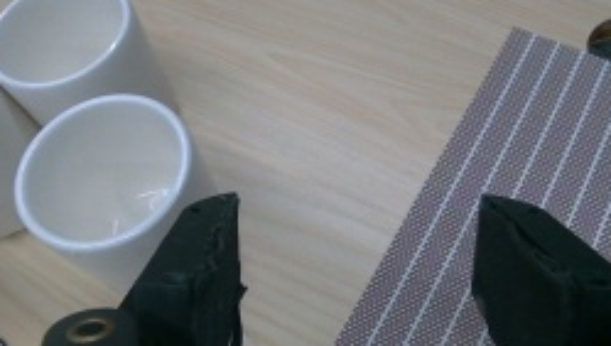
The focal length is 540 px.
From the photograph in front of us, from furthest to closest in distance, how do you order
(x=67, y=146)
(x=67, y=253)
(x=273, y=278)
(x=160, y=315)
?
1. (x=273, y=278)
2. (x=67, y=146)
3. (x=67, y=253)
4. (x=160, y=315)

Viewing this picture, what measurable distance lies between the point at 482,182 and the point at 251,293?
0.116 m

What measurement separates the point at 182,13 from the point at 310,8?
76mm

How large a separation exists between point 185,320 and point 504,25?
269mm

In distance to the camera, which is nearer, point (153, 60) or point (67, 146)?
point (67, 146)

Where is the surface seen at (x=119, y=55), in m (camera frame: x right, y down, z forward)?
(-0.075, -0.047, 0.217)

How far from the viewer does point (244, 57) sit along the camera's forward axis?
11.69 inches

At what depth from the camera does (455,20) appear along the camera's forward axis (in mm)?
295

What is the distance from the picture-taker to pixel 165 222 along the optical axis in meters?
0.177

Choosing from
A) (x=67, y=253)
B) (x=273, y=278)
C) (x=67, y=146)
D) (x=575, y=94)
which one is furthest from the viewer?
(x=575, y=94)

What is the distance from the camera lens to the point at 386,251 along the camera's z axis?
23.2 centimetres

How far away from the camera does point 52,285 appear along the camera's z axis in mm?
240

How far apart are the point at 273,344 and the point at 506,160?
13.5cm

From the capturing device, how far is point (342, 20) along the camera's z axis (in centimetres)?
30.3

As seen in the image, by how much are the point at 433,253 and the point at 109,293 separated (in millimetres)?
144

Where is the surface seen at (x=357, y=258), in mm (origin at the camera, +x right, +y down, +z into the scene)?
(23, 38, 232)

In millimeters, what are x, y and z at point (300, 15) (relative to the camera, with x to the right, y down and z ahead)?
(-3, -89, 308)

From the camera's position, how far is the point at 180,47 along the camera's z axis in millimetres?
305

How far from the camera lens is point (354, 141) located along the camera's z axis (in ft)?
0.860

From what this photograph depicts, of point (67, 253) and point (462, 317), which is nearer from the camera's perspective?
point (67, 253)

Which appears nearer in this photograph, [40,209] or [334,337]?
[40,209]

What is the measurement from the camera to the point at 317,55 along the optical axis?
0.959 ft
